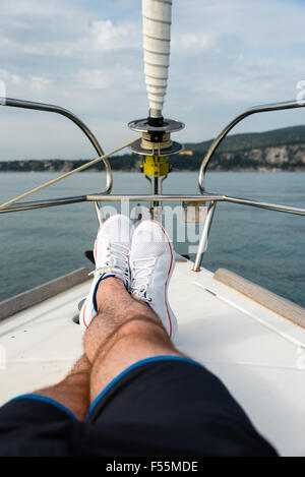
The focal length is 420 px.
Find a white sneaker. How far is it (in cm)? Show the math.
Position in the image: (154, 271)
Edge pixels: (144, 221), (173, 340)
Size in the image = sqrt((173 - 144)**2 + (340 - 221)**2) = 122 px
Actual size ~ 28.0 cm
Depth = focal length * actual size / size in the image = 420 * 28.0 / 122 = 96.4 cm
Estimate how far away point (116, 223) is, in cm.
113.0
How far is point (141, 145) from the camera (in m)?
1.272
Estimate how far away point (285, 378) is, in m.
0.790
